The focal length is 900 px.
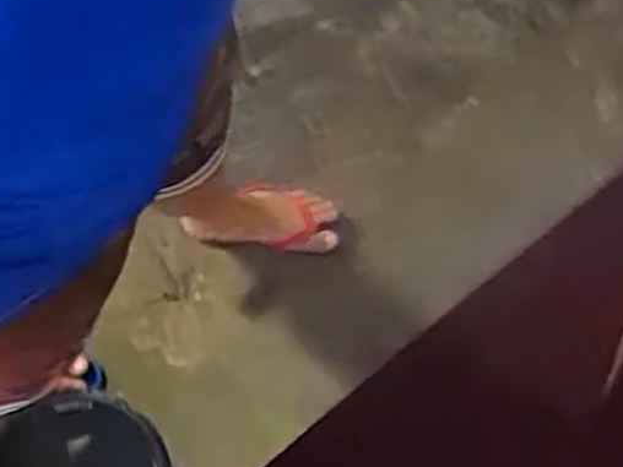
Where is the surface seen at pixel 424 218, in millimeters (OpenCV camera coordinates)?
(188, -21, 1566)

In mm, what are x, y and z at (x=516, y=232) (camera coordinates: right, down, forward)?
(344, 2, 1581)

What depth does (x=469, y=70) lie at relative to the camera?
1656mm

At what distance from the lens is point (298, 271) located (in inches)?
56.23

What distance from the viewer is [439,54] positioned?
5.434 feet

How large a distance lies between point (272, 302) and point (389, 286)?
200mm

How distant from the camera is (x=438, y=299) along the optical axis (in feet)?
4.958

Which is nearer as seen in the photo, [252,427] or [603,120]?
[252,427]

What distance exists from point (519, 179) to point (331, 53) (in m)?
0.390

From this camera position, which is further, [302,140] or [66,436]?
[302,140]

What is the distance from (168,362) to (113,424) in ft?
0.458

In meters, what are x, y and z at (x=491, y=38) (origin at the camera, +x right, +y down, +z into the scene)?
(0.311, -0.338, 1.676)

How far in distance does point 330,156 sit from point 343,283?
0.249m

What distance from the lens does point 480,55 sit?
5.466ft

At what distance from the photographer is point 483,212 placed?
5.206ft

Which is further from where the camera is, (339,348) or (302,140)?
(302,140)

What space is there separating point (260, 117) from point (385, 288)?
0.365 m

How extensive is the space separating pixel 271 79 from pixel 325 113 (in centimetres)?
11.0

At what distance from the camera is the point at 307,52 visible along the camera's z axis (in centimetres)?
160.6

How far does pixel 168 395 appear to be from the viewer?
1.403 meters

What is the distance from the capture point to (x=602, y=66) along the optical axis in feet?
5.501
